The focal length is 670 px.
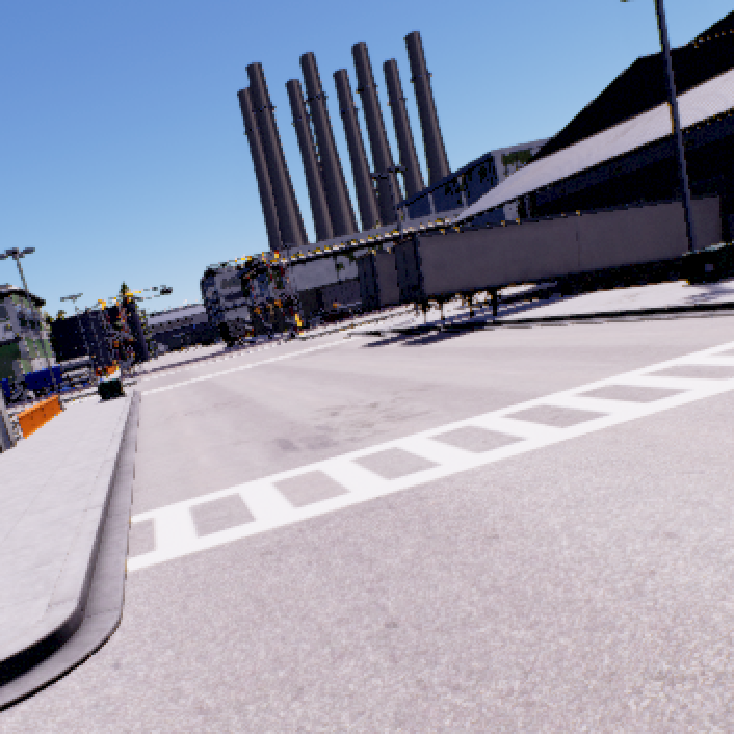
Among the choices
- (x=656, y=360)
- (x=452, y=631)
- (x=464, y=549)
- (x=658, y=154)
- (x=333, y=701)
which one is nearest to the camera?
(x=333, y=701)

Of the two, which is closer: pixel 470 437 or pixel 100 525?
pixel 100 525

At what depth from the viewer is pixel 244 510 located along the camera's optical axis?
950 centimetres

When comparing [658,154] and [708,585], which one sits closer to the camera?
[708,585]

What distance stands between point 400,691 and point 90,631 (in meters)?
3.44

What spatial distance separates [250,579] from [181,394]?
90.3 feet

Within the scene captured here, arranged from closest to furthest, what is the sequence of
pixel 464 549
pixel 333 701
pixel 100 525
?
pixel 333 701 → pixel 464 549 → pixel 100 525

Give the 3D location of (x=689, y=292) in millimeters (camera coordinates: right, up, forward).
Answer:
(9654, 2109, 22423)

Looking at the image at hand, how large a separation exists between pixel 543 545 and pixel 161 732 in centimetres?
376

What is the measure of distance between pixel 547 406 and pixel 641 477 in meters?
4.45

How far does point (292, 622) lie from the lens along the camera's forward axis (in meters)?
5.65

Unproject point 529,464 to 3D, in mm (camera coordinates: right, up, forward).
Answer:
(2036, -1316, 8917)

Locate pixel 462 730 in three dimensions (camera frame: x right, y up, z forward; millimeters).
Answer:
(557, -2178, 3887)

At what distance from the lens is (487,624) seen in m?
5.06

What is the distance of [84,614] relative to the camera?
6499 mm

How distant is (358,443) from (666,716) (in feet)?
28.8

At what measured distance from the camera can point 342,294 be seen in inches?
3007

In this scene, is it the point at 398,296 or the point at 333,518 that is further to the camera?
the point at 398,296

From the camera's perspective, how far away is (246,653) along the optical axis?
17.2 feet

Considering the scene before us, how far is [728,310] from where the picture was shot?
17974mm

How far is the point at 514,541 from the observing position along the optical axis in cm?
653

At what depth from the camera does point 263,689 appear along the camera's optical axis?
4668mm

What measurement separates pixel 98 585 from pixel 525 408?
791 centimetres
